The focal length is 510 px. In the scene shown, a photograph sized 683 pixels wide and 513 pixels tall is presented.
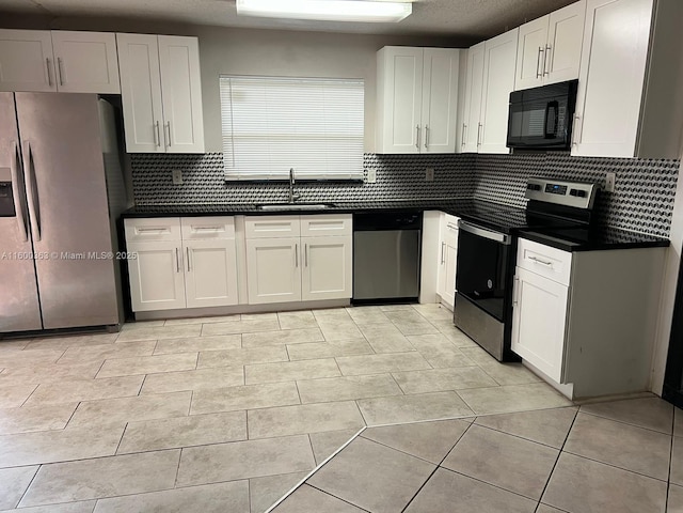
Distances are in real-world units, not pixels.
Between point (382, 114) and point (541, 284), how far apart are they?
7.16ft

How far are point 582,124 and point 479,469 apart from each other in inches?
78.1

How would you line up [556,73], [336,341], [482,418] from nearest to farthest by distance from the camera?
[482,418] → [556,73] → [336,341]

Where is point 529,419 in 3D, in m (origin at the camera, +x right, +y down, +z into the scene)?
(0.98, 0.84, 2.62)

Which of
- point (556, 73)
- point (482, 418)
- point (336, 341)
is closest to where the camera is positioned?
point (482, 418)

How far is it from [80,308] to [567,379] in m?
3.34

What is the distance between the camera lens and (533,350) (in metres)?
3.04

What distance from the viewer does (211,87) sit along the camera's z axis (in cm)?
431

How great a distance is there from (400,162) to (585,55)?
6.94ft

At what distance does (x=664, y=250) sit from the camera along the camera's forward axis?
2.76 meters

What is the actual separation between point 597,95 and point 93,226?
3.38 m

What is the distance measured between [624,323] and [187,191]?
11.4ft

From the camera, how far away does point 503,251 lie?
322 centimetres

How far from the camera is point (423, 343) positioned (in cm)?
365

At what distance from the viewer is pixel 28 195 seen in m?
3.51

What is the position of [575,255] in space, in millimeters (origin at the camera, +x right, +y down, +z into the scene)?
(1219, -3, 2633)

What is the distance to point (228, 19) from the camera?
13.0 ft

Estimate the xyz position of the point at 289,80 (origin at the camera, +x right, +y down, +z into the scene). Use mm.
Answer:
(-455, -1544, 4449)

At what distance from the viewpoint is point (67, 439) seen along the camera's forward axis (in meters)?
2.44

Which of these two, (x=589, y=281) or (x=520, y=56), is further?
(x=520, y=56)

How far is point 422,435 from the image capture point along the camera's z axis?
8.11 feet

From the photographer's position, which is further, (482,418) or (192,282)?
(192,282)

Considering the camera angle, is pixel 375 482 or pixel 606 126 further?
pixel 606 126
